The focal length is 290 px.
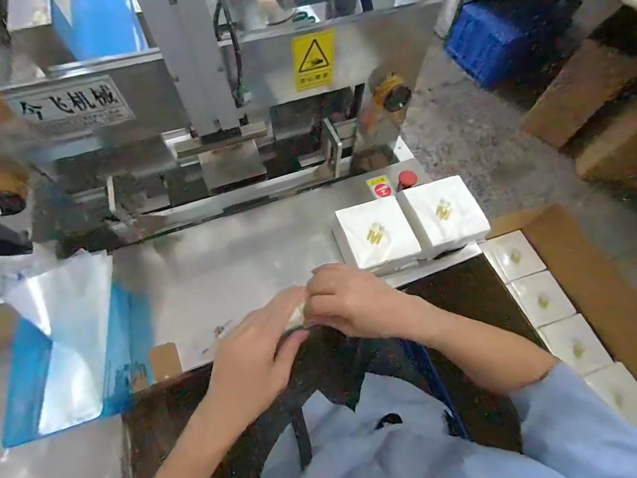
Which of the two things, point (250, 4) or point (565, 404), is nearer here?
point (565, 404)

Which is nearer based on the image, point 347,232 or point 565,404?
point 565,404

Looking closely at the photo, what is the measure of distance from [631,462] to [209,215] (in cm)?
70.0

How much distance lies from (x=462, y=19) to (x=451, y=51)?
19.5 cm

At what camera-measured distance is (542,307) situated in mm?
720

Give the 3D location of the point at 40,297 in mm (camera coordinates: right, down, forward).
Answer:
(-408, 86, 430)

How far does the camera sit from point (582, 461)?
261mm

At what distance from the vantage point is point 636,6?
3.772 feet

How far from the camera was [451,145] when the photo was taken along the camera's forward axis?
5.592 feet

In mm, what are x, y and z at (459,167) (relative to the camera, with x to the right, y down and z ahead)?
(801, -405, 1659)

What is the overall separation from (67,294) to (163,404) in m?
0.22

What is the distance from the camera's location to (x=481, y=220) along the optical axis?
51.2cm

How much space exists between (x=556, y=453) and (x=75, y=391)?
0.61 metres

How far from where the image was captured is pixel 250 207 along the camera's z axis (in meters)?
0.71

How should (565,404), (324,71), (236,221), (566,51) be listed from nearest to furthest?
(565,404), (324,71), (236,221), (566,51)

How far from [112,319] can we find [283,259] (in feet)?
1.21

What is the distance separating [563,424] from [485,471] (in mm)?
91

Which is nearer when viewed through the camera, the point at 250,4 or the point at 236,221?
the point at 250,4

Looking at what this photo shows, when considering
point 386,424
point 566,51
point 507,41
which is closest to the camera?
point 386,424

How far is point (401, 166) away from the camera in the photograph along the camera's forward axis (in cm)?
68.2

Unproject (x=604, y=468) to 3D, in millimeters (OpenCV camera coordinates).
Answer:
(245, 196, 249)

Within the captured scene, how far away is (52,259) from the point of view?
550 millimetres

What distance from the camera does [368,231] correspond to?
1.643 feet
